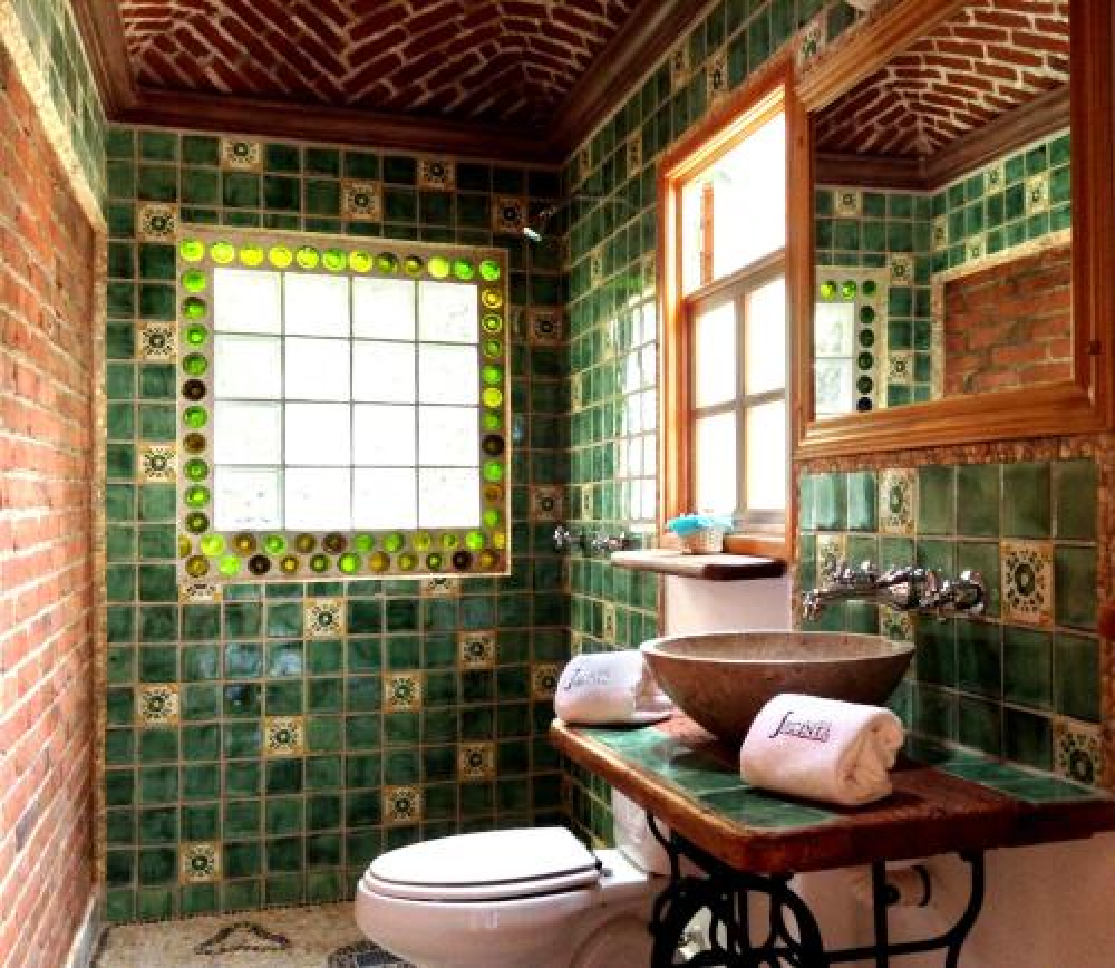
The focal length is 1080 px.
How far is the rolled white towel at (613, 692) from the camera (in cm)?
193.3
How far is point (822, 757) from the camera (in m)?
1.335
